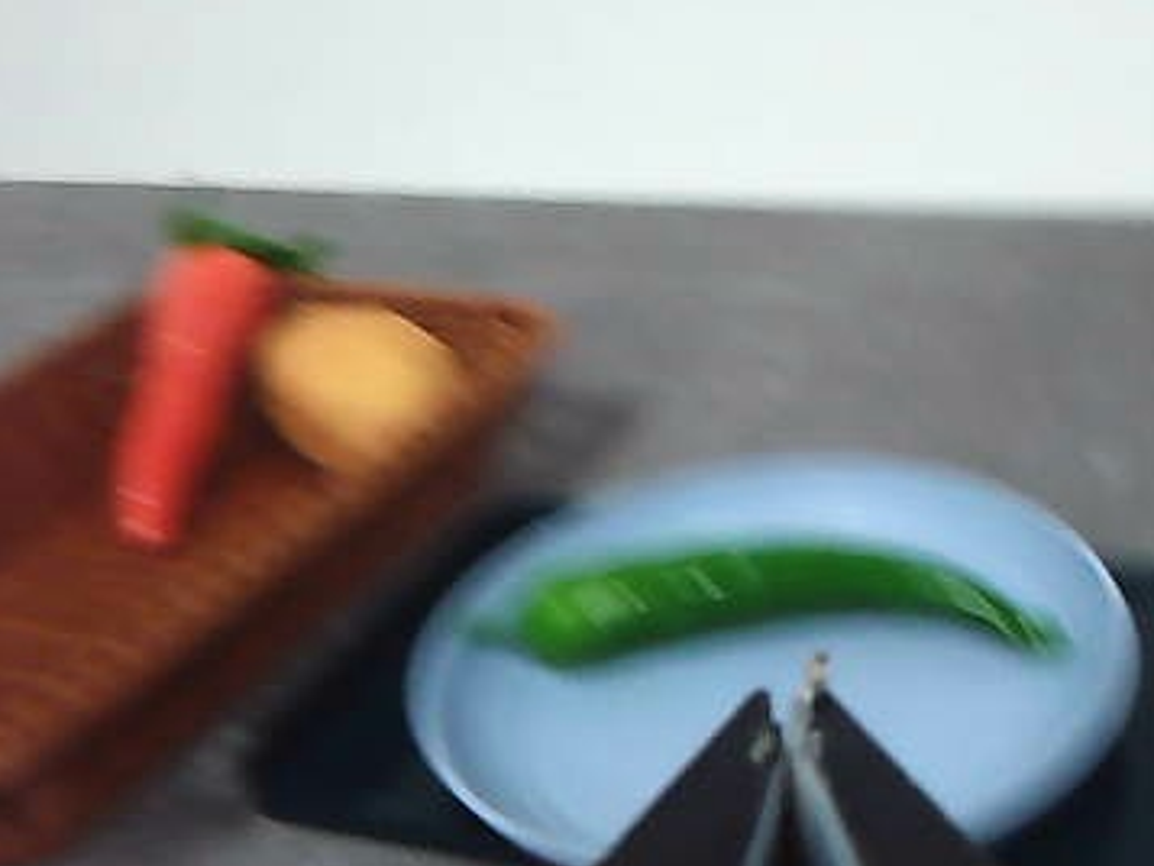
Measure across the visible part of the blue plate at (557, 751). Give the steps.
True size ~ 20.1 cm
Edges: (409, 681), (1132, 630)
Size in pixels = sqrt((1132 - 409)**2 + (681 - 630)**2) = 725 px
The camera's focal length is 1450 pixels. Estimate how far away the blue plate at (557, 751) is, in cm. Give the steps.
Distance = focal length * true size / size in pixels = 1450 * 20.1 / 725 = 40.2 cm
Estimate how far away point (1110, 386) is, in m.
0.58
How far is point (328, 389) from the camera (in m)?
0.52
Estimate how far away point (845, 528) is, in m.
0.47
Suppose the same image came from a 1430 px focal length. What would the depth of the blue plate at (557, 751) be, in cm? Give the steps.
Distance = focal length * true size / size in pixels = 1430 * 20.1 / 725 = 39.6 cm
